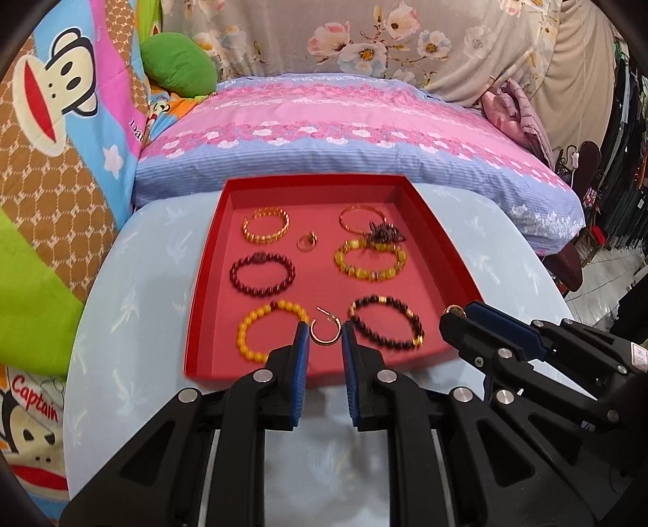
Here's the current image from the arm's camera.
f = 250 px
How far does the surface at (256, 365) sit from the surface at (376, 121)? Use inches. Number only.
22.5
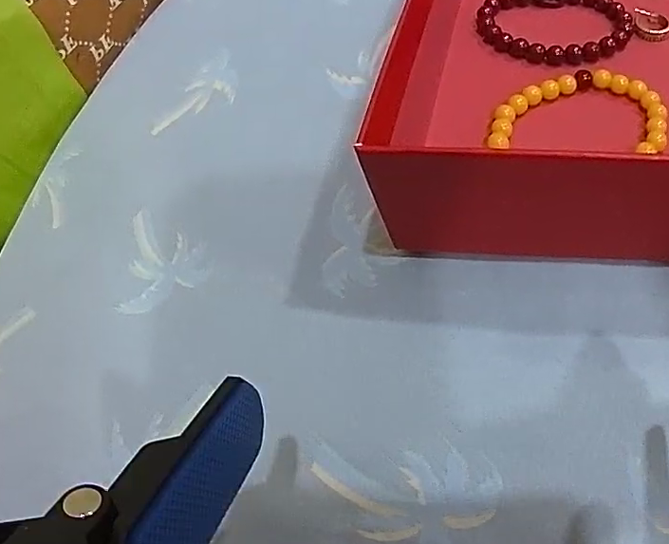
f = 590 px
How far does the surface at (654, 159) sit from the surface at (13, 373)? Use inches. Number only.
9.4
